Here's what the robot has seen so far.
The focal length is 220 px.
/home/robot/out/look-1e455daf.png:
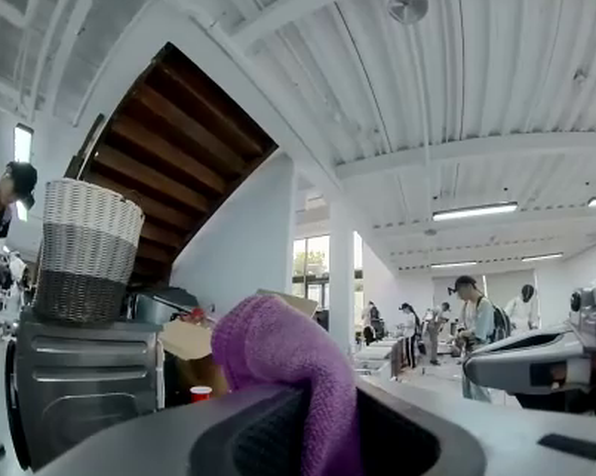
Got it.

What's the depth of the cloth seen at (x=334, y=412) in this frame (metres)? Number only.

0.07

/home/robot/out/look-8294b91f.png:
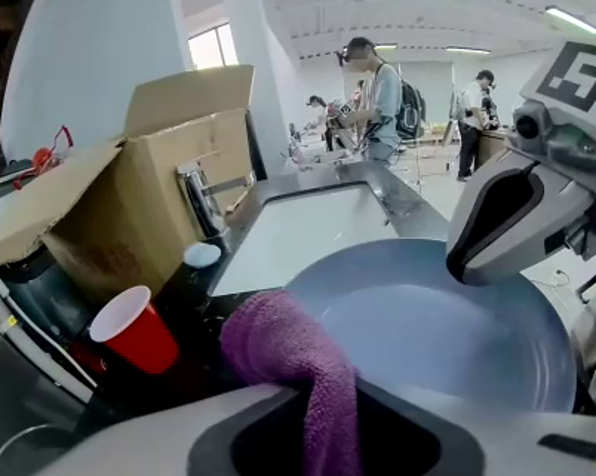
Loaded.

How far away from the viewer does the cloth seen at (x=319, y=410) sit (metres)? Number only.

0.07

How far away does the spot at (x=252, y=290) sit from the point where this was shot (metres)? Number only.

0.31

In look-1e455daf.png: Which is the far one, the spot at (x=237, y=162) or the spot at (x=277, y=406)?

spot at (x=237, y=162)

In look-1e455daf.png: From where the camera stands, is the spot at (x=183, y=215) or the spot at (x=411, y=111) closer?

spot at (x=411, y=111)

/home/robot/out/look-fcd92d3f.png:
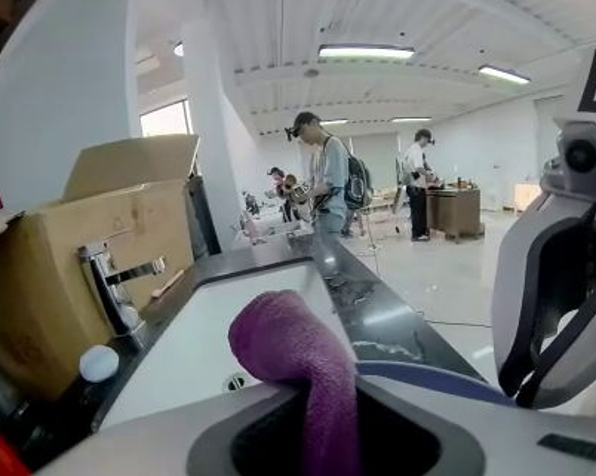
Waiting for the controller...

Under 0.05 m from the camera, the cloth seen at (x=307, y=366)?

No.

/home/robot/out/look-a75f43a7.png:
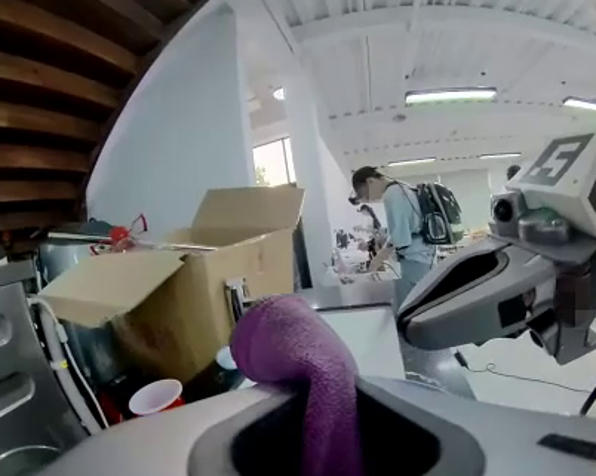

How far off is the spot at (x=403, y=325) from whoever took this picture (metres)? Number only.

0.13

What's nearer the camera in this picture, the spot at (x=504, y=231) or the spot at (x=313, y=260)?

spot at (x=504, y=231)

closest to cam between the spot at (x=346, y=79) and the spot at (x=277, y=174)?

spot at (x=346, y=79)

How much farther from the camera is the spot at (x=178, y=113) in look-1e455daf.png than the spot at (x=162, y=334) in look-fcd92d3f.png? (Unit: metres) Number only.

1.22

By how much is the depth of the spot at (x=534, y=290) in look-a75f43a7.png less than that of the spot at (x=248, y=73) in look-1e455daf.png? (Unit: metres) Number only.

1.23

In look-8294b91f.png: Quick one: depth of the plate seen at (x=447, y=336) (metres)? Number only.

0.16

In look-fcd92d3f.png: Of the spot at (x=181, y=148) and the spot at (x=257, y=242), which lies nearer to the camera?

spot at (x=181, y=148)

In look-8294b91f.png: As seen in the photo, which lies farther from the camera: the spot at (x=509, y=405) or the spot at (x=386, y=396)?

spot at (x=509, y=405)

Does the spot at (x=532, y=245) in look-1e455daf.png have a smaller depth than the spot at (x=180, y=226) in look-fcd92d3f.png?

No.

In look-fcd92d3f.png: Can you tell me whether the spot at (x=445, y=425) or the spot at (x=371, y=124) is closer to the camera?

spot at (x=445, y=425)

